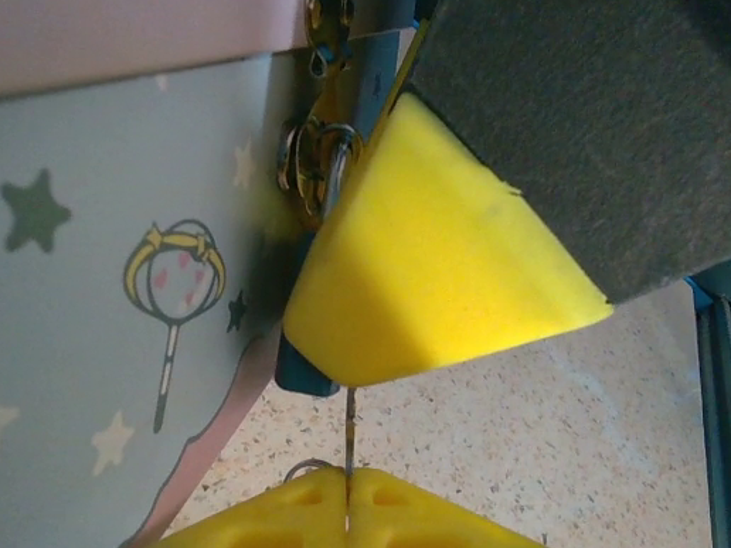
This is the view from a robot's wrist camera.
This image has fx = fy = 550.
Looking at this photo, what's the depth of pixel (580, 506)? Round it. 25 cm
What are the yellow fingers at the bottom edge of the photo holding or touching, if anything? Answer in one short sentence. They seem to be gripping a thin metal key, seen edge-on.
What's the camera depth reading for the padlock at pixel (299, 368)? Round it. 8 cm
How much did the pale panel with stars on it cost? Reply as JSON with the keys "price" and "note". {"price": null, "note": "The photo doesn't show what it cost, so I can't tell."}
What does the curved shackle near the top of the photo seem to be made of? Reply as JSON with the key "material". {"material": "metal"}
